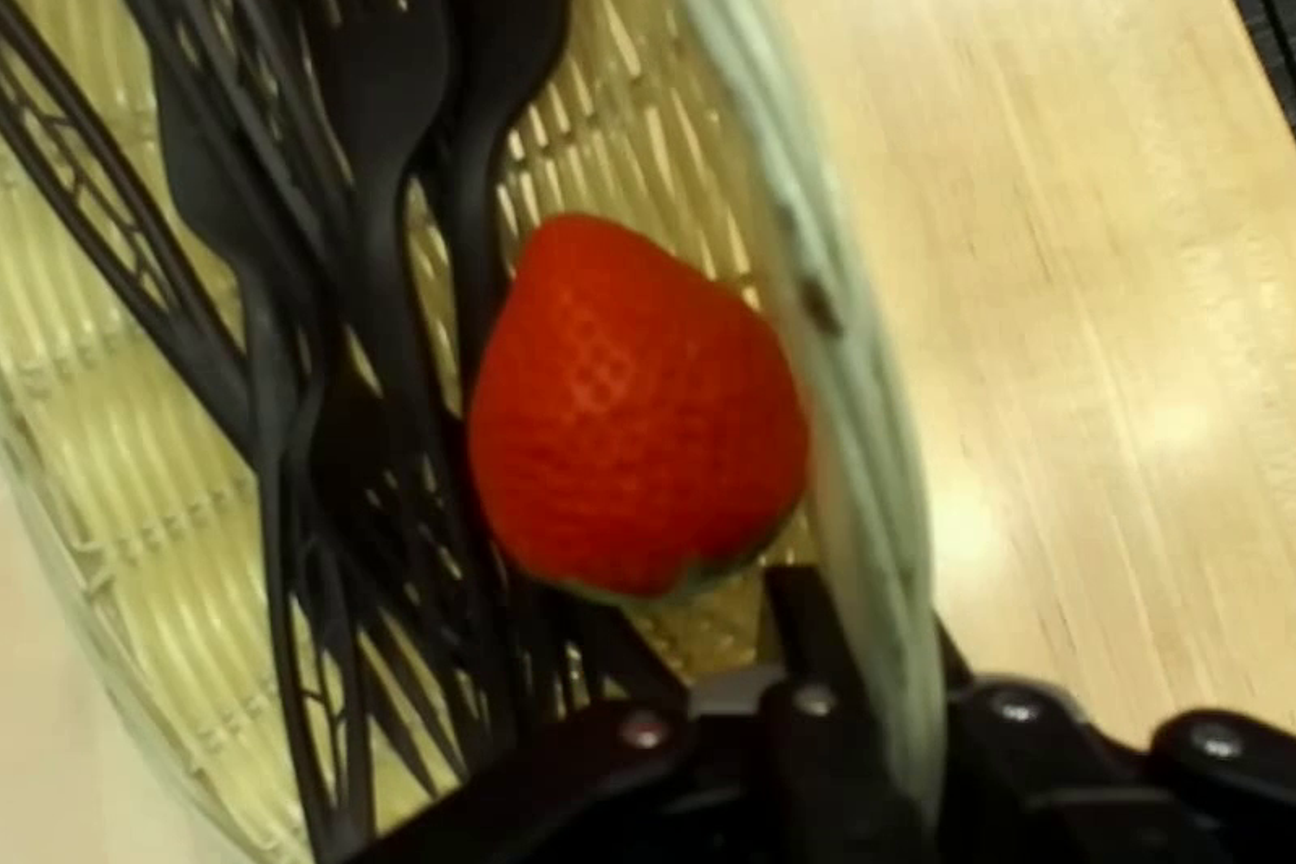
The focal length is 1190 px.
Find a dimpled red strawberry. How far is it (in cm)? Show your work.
Pixel: (630, 406)
Edge pixels: (584, 591), (698, 270)
Size in pixels = sqrt((698 - 584)^2 + (591 - 270)^2) = 341 px
Actual size ≈ 4.6 cm
Distance = focal length * actual size / size in pixels = 1190 * 4.6 / 341 = 16.1 cm
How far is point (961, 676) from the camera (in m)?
0.14
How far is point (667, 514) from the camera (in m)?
0.15
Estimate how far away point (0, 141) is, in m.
0.20
